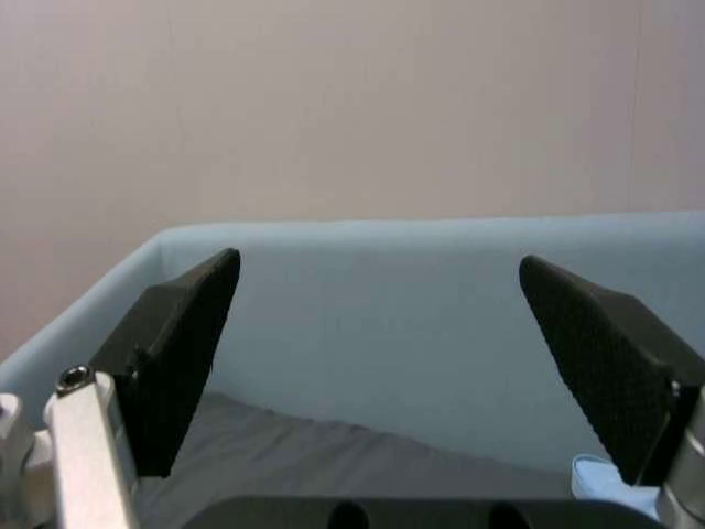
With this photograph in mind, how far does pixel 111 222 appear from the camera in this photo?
128.6cm

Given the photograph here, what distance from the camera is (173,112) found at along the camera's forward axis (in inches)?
42.95

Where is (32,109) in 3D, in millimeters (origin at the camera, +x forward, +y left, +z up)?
(1334, 1197, 443)

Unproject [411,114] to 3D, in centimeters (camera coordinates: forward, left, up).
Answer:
(82.5, -14.3, 26.4)

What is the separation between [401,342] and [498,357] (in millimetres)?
208

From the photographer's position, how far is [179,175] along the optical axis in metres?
1.129

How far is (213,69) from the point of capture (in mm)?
1009

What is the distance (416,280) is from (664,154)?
0.497 meters

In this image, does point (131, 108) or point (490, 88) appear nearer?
point (490, 88)

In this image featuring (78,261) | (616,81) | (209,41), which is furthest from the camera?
(78,261)

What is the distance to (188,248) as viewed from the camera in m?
1.031

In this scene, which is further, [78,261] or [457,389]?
[78,261]

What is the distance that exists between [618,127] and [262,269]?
0.826 meters

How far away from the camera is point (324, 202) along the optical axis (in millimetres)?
953

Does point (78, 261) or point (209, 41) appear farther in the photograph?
point (78, 261)

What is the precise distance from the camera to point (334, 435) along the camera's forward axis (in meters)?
0.885

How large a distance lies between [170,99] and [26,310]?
1.161 metres

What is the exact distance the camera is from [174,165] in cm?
112.9

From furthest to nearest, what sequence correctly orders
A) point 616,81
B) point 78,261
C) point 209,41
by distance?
point 78,261 → point 209,41 → point 616,81

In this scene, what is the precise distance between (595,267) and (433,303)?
11.97 inches

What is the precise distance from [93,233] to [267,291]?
85.2 cm

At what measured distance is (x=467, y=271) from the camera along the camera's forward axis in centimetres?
73.9

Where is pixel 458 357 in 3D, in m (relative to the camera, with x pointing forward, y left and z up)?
(0.778, -0.238, -0.149)
